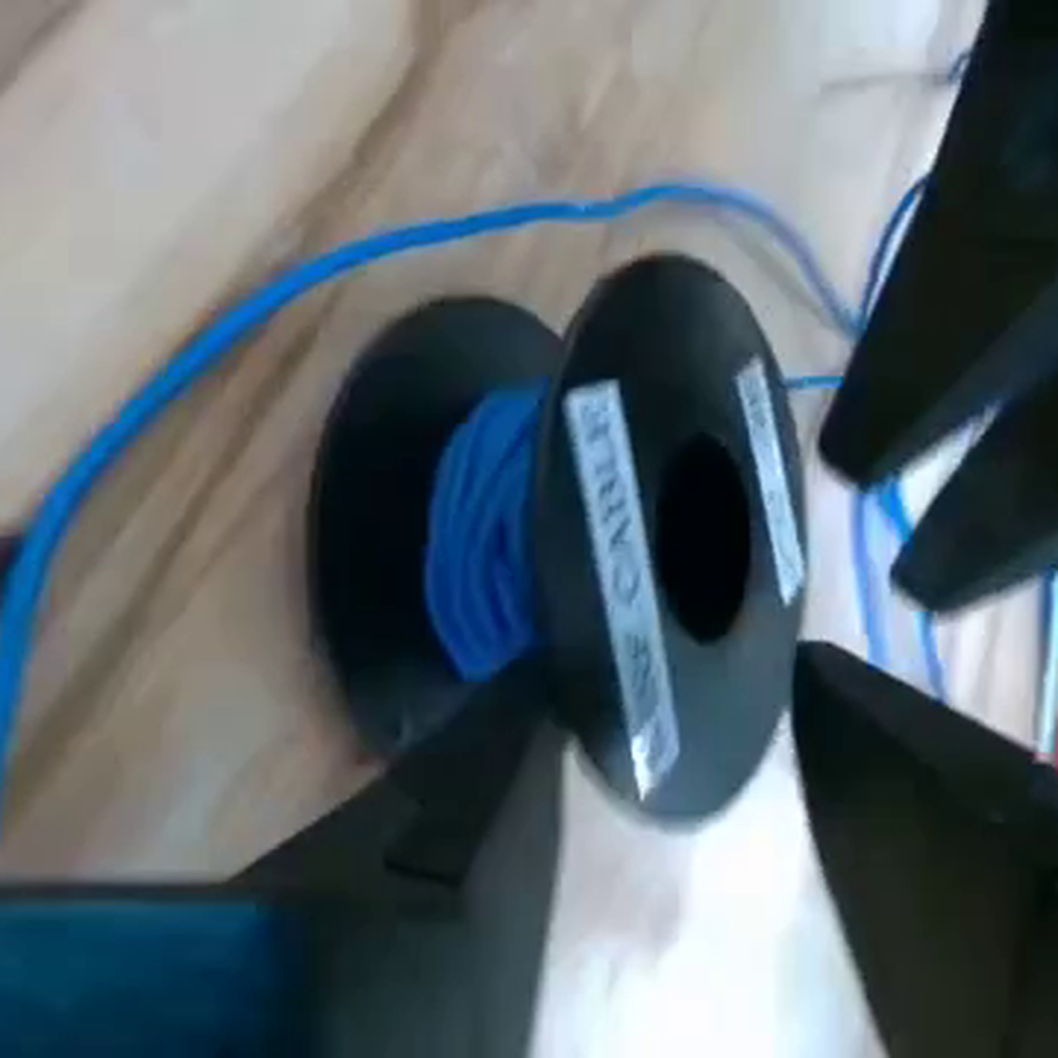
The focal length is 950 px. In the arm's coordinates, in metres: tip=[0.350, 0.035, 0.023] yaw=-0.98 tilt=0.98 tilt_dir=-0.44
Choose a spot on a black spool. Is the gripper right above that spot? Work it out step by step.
Black spool: at (671, 530)
Spot straight below the gripper: (673, 681)
Offset right in the image ≈ 0.001 m
Offset up in the image ≈ 0.017 m
Image right, in the arm's axes = (cos(yaw), sin(yaw)) = (cos(-0.98), sin(-0.98)) = (0.557, -0.830)
Image up, in the arm's axes = (-sin(yaw), cos(yaw)) = (0.830, 0.557)
Move = offset right × image right + offset up × image up = 0.001 × (0.557, -0.830) + 0.017 × (0.830, 0.557) = (0.015, 0.009) m
New position = tip + move = (0.350, 0.035) + (0.015, 0.009) = (0.365, 0.044) m
Length of the move = √(0.015² + 0.009²) = 0.017 m
Lined up (within 0.02 m)? 0.017 < 0.02, so yes
